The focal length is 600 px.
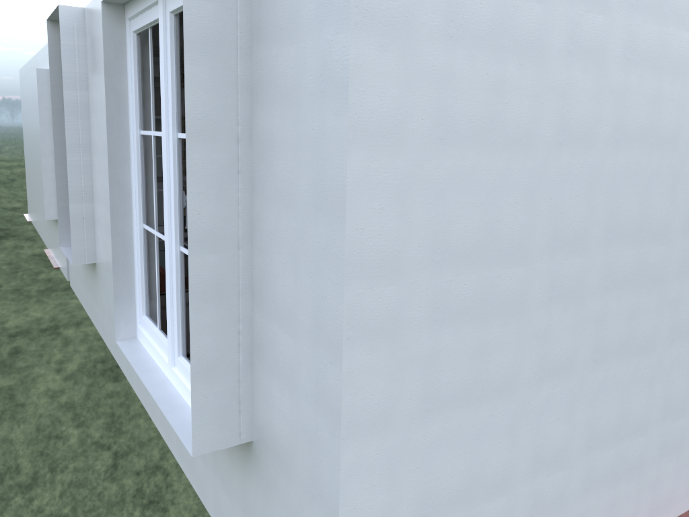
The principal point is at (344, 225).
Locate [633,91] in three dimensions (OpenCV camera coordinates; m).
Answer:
(1.17, -0.54, 2.42)

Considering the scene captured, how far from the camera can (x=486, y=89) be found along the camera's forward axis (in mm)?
1998

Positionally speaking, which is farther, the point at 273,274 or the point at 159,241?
the point at 159,241

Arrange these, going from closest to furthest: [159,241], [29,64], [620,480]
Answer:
[620,480], [159,241], [29,64]

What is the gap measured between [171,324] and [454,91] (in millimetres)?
1895

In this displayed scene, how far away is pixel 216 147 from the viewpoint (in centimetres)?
226

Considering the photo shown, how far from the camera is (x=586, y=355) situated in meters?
2.52

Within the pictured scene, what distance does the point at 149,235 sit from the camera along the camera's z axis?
3.66 meters

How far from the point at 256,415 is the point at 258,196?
919 millimetres

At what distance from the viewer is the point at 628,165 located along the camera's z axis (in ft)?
8.13

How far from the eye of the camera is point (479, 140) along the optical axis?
2.02m

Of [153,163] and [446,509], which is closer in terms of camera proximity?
[446,509]

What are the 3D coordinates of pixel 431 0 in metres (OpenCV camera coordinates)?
(0.27, -0.69, 1.82)

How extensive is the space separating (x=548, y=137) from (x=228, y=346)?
148 centimetres

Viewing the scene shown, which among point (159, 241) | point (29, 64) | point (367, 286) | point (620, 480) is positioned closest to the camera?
point (367, 286)

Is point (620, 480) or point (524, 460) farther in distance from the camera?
point (620, 480)

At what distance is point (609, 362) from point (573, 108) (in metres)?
1.15

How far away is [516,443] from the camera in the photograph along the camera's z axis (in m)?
2.36

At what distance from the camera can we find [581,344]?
2.49 m

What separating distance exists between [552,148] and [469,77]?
488mm

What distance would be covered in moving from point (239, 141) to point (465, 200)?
2.95 ft

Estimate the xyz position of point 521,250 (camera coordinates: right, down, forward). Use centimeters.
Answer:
(65, 9, 221)

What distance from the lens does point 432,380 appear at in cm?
207
